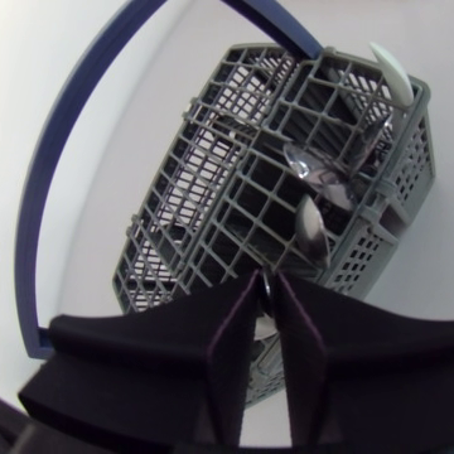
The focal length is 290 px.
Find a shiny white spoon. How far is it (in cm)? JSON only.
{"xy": [392, 69], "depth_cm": 9.1}
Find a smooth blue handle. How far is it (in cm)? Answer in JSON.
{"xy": [35, 189], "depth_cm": 7.9}
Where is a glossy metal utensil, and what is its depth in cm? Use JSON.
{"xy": [309, 233], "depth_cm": 11.3}
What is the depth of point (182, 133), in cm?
19.2
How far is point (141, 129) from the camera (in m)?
0.493
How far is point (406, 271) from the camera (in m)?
0.198
